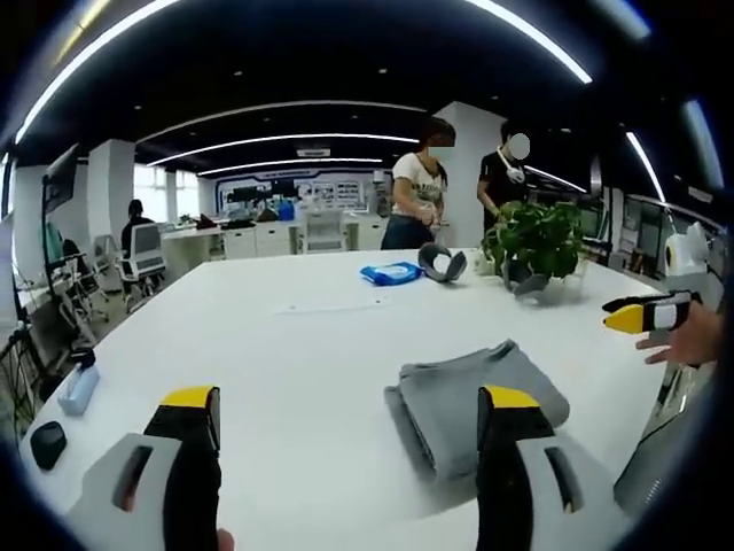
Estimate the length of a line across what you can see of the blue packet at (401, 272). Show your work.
Actual span ~ 18.8 cm
Edge pixels: (364, 278), (422, 270)
Apparent span = sqrt((422 - 364)**2 + (278 - 270)**2) = 59 px
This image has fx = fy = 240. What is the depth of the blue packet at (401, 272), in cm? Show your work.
Depth = focal length * actual span / apparent span = 240 * 18.8 / 59 = 76.5 cm
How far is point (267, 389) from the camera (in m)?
0.29
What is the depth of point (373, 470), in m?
0.18
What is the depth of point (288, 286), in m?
0.69
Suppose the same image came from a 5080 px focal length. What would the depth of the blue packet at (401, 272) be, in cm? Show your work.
Depth = focal length * actual span / apparent span = 5080 * 18.8 / 59 = 1618.7 cm
